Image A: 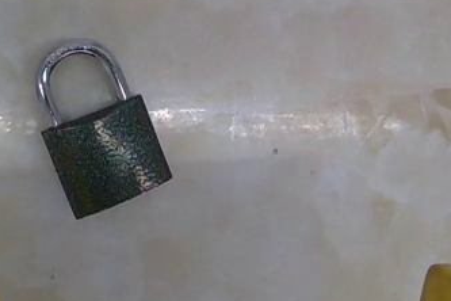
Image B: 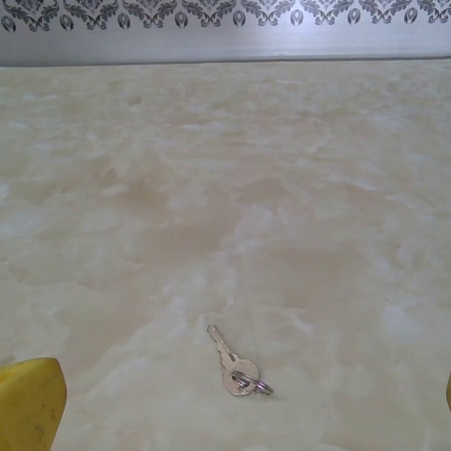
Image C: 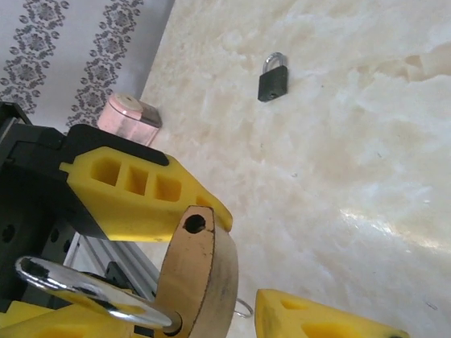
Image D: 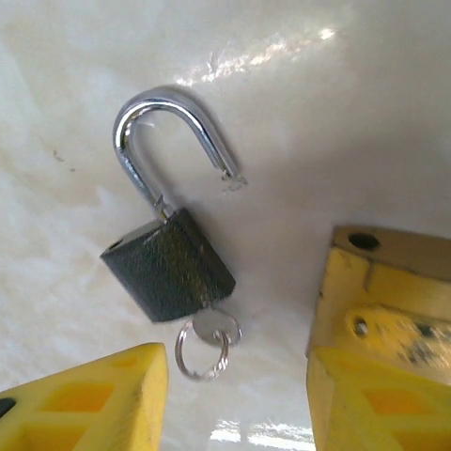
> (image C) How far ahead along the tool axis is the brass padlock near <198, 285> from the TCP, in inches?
Something like 0.3 in.
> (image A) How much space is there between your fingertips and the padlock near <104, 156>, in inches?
2.9 in in a straight line.
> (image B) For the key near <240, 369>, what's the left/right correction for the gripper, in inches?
Close to 0.3 in left.
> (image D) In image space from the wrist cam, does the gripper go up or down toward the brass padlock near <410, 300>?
Needs to go up.
